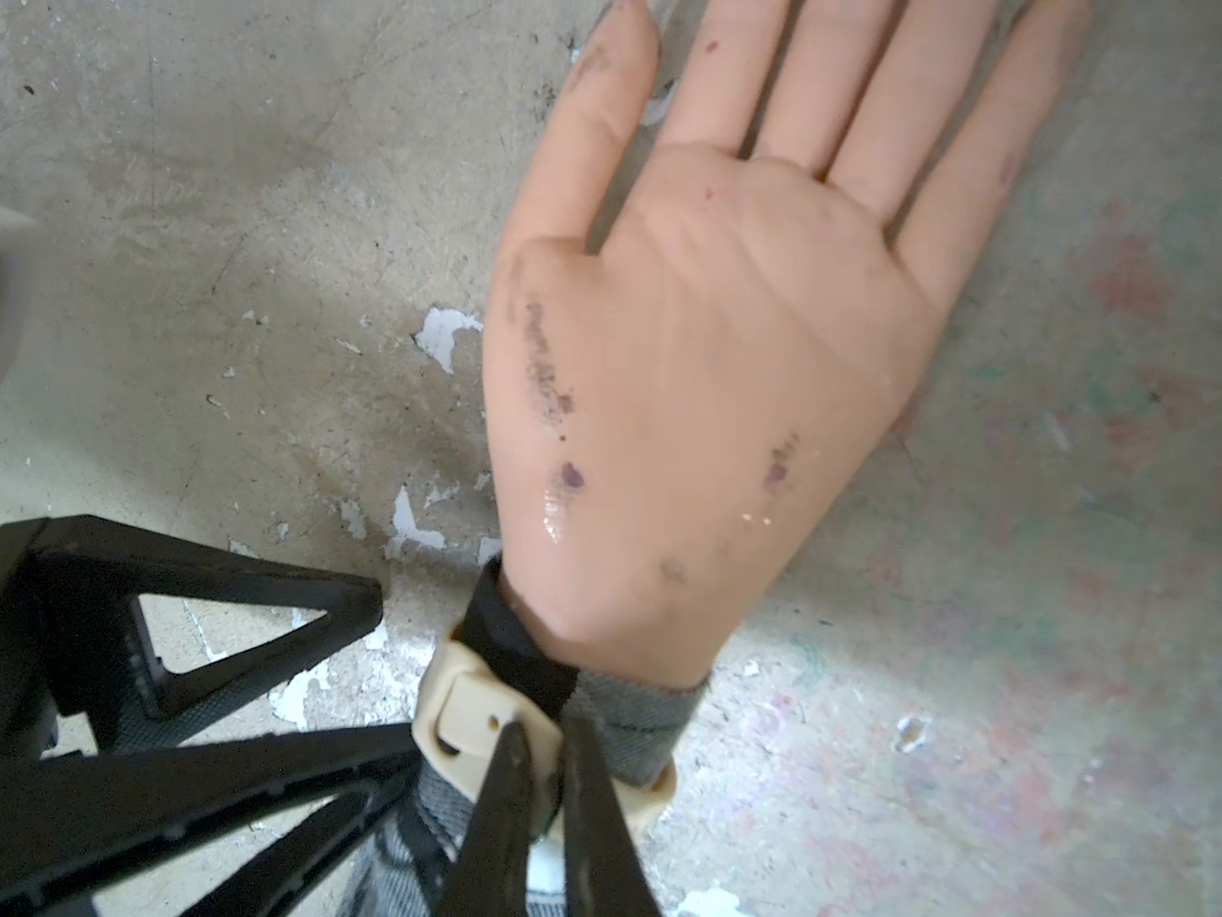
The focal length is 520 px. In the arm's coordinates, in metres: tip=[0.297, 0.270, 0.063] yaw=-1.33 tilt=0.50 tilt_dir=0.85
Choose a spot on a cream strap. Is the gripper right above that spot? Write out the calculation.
Cream strap: pixel (469, 704)
Spot straight below the gripper: (542, 750)
Gap right in the image ≈ -0.015 m
Gap up in the image ≈ 0.006 m
Image right, in the arm's axes = (cos(yaw), sin(yaw)) = (cos(-1.33), sin(-1.33)) = (0.238, -0.971)
Image up, in the arm's axes = (-sin(yaw), cos(yaw)) = (0.971, 0.238)
Move = gap right · image right + gap up · image up = -0.015 · (0.238, -0.971) + 0.006 · (0.971, 0.238) = (0.002, 0.016) m
Target = tip + move = (0.297, 0.270) + (0.002, 0.016) = (0.299, 0.286) m
Length of the move = √(0.002² + 0.016²) = 0.016 m
Lined up (within 0.02 m)? 0.016 < 0.02, so yes
